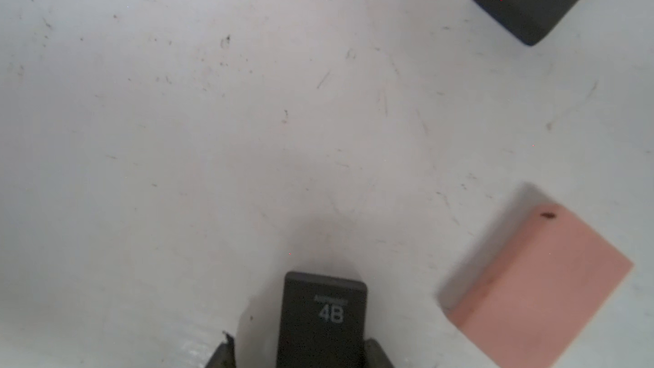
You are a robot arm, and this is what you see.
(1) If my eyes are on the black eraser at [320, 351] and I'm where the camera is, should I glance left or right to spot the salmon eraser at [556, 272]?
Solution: Right.
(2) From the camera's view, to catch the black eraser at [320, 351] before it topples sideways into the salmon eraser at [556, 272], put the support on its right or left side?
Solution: Right.
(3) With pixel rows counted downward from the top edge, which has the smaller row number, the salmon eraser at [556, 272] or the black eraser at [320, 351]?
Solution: The salmon eraser.
